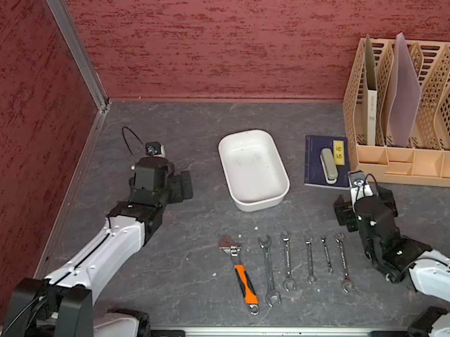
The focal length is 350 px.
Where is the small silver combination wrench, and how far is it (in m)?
(309, 252), 0.896 m
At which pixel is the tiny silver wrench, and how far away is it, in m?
(329, 266), 0.875 m
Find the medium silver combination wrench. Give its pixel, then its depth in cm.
(289, 284), 84.2 cm
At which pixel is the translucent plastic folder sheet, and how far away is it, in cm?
(404, 106), 101.2 cm
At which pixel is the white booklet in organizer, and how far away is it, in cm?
(373, 95), 85.6 cm
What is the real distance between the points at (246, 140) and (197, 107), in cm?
26.0
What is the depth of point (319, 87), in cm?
123.2
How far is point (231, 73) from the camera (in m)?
1.179
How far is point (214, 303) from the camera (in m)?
0.817
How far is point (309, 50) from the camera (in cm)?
110.1
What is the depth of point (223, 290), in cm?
83.7
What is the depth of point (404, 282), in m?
0.625
